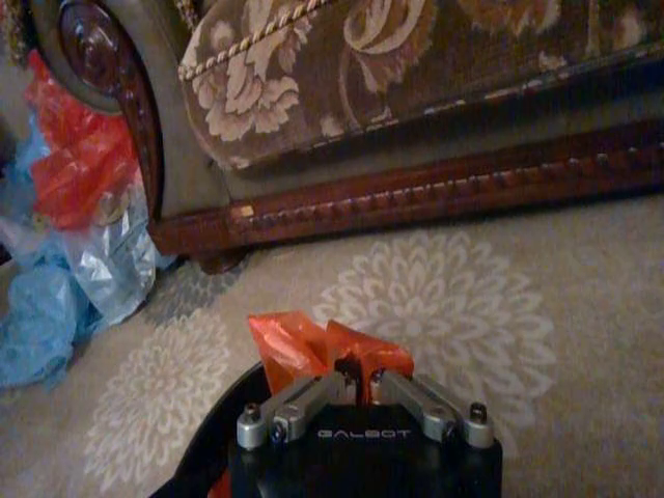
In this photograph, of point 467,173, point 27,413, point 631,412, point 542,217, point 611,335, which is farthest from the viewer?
point 27,413

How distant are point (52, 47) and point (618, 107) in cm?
102.4

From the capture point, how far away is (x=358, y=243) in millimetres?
831

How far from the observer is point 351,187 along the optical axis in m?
0.70

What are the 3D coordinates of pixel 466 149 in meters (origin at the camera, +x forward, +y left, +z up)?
(0.614, -0.239, 0.145)

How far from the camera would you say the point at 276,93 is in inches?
21.52

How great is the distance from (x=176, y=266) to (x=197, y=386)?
41.8 centimetres

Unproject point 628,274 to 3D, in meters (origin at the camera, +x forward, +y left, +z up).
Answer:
(0.565, -0.495, -0.023)

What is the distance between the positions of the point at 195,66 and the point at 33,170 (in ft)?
1.92

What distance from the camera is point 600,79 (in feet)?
1.67

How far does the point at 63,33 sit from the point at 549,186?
0.94 m

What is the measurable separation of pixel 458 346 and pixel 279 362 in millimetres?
405

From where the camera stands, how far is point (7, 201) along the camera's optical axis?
1.08m

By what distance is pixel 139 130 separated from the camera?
2.366ft

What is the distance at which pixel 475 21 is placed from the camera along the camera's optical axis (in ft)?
1.44

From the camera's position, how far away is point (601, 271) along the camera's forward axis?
584mm

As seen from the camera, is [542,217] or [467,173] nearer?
[467,173]

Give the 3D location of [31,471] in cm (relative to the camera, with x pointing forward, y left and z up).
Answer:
(68.9, 62.4, -33.2)

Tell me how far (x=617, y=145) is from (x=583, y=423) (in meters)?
0.34

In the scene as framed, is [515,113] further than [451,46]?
Yes

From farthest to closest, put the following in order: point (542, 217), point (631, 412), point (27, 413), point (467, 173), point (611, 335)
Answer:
1. point (27, 413)
2. point (542, 217)
3. point (467, 173)
4. point (611, 335)
5. point (631, 412)

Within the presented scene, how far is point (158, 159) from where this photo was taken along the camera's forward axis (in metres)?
0.76

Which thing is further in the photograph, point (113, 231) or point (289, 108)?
point (113, 231)
